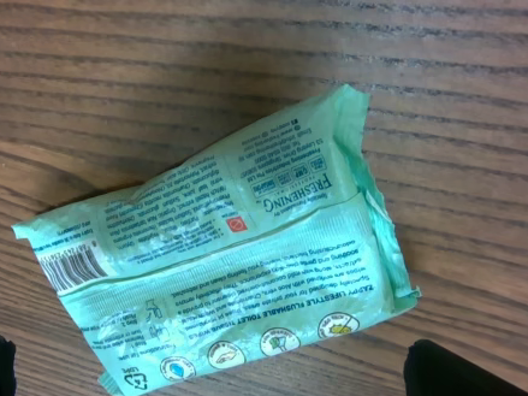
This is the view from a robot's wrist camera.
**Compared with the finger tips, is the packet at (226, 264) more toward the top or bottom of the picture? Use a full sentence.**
The packet at (226, 264) is closer to the top edge than the finger tips.

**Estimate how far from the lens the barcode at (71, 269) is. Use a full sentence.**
The camera sees the barcode at (71, 269) at a depth of 13.1 centimetres.

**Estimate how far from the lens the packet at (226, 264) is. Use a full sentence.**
The camera sees the packet at (226, 264) at a depth of 12.2 centimetres.

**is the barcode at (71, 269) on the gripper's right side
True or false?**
false

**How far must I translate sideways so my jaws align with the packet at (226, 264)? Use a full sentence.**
Seen from the wrist camera, the packet at (226, 264) is offset from the fingertips by 0.2 centimetres right.

